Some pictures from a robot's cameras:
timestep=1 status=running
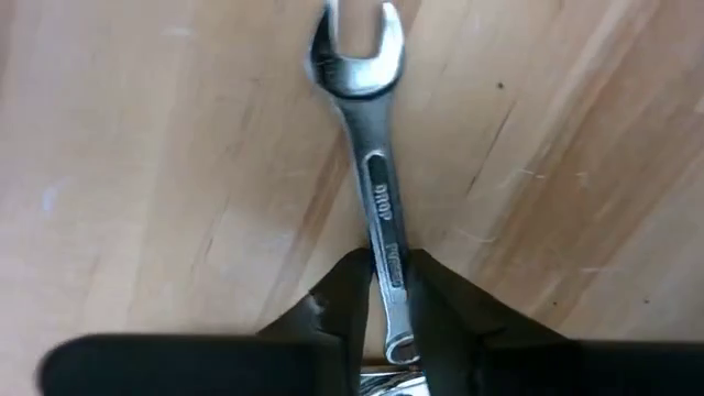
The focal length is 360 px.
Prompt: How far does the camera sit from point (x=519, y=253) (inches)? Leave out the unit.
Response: 4.2

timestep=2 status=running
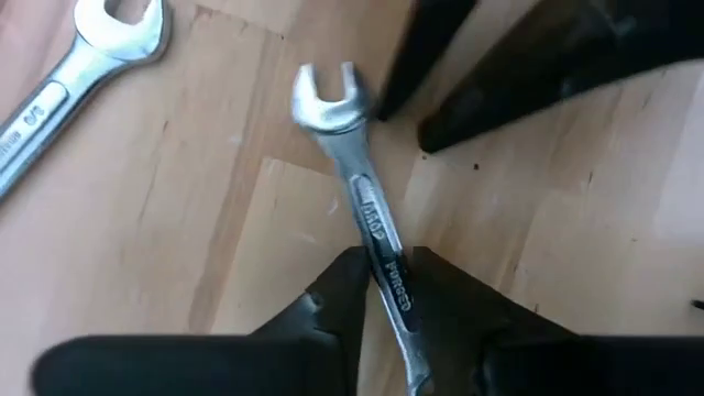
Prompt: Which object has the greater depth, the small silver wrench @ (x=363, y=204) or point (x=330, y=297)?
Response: small silver wrench @ (x=363, y=204)

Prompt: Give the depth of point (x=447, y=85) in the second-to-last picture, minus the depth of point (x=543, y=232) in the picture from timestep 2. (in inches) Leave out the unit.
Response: -1.0

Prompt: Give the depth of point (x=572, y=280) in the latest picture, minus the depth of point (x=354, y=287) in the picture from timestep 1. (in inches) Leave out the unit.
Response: 1.3

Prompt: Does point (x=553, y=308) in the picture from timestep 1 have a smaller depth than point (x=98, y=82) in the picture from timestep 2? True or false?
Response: False

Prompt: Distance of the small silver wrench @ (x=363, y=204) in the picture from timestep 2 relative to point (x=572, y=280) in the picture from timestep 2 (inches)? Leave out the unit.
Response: 2.8

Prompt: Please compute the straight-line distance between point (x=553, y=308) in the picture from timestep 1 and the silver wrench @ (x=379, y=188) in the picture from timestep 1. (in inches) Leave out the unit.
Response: 3.1

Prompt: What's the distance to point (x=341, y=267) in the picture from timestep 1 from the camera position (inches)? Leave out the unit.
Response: 3.4

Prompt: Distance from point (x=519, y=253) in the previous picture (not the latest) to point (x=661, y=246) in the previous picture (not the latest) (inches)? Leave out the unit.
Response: 2.0

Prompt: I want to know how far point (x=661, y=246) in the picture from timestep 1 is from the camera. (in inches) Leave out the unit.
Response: 4.4

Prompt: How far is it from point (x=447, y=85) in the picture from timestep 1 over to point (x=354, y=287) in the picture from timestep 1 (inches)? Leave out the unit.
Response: 2.0

